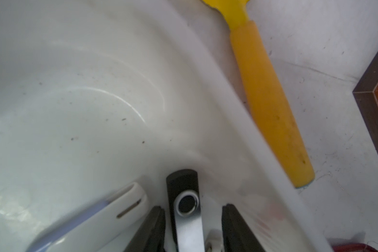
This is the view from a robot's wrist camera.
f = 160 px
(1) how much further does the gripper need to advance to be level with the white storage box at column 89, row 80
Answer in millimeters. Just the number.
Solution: 15
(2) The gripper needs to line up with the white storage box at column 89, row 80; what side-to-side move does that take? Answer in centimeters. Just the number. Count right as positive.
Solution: -5.0
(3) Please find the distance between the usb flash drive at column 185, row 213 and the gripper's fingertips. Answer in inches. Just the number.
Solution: 0.2
